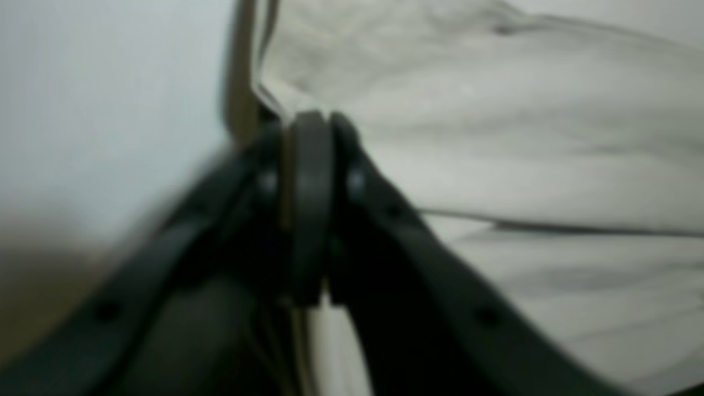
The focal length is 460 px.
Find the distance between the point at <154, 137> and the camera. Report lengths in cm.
10.5 cm
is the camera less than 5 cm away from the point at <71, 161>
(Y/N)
N
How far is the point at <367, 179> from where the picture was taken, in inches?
3.9 in
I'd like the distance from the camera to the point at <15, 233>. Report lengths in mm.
99 mm
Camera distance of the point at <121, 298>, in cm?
6.4 cm
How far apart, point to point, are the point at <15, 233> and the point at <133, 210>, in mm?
27 mm
